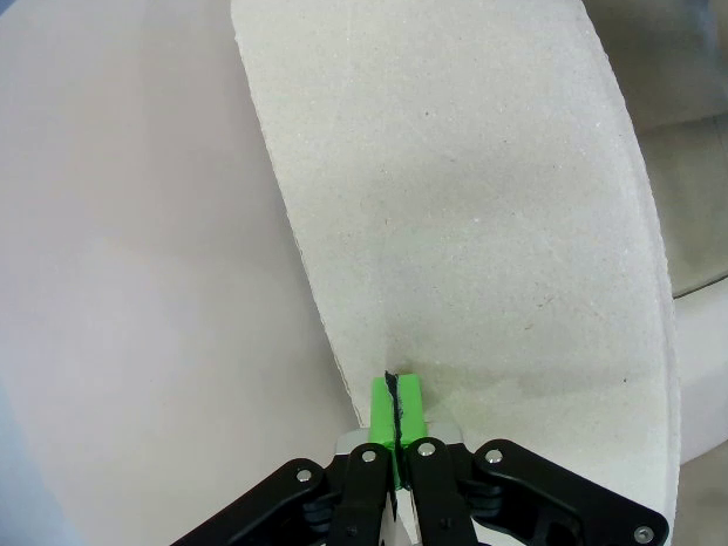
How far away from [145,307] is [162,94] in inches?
5.32

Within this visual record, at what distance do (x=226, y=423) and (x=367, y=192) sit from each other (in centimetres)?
18.9

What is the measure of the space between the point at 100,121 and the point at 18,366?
233 millimetres

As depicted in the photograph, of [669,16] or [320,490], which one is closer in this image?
[320,490]

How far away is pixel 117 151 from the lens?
23.4 cm

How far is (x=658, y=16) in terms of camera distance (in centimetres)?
17.5

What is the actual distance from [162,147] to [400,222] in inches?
6.83

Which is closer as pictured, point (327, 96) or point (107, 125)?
point (327, 96)

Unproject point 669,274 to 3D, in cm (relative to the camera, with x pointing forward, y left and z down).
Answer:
(19.9, -17.6, 0.0)

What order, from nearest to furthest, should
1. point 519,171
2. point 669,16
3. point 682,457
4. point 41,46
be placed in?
point 519,171 < point 669,16 < point 682,457 < point 41,46

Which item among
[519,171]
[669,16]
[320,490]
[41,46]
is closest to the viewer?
[320,490]

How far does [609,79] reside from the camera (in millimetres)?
103

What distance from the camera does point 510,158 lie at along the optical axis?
120 mm

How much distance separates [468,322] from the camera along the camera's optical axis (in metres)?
0.14

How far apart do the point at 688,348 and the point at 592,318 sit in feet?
0.50

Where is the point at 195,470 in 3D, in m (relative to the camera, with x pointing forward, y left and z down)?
(0.262, 0.120, 0.140)

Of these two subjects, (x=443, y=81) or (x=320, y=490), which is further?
(x=443, y=81)

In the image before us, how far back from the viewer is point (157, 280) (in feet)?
0.80

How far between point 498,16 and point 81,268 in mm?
289

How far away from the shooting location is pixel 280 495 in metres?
0.09

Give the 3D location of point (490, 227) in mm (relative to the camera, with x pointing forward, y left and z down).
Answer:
(127, -39, -14)

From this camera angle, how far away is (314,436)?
0.799 feet

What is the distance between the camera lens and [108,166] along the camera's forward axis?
0.778 ft
